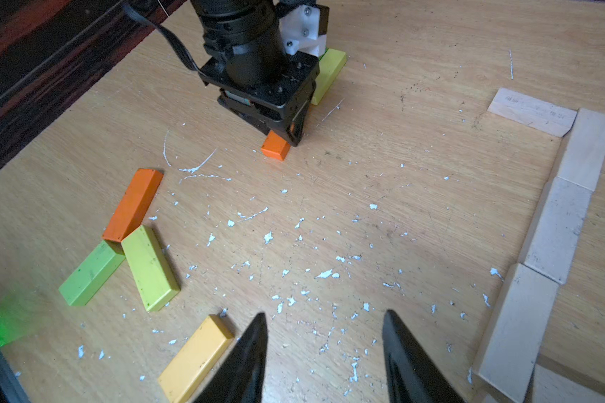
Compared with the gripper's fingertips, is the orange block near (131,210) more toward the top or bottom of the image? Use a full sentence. The orange block near (131,210) is closer to the top edge than the gripper's fingertips.
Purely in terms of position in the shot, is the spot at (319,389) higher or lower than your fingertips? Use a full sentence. The spot at (319,389) is lower in the shot.
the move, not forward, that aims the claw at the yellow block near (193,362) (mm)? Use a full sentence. Lining the jaws up with the yellow block near (193,362) requires a translation of 110 mm to the left and 130 mm down.
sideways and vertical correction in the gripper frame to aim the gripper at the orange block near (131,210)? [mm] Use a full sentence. To line the gripper up with the orange block near (131,210) in its own frame, it should move 227 mm to the left and 62 mm down.
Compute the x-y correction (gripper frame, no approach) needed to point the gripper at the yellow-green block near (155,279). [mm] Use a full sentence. In the gripper frame, pointing the fingers straight at the yellow-green block near (155,279) calls for a shift of 168 mm to the left and 99 mm down.
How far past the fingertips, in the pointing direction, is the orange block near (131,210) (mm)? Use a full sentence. The gripper's remaining advance to be level with the orange block near (131,210) is 180 mm.
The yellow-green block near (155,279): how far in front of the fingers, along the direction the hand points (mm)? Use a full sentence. Along the tool axis, the yellow-green block near (155,279) sits beyond the tool tip by 115 mm.
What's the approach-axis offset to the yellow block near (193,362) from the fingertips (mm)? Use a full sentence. The forward distance from the fingertips along the gripper's pointing direction to the yellow block near (193,362) is 58 mm.
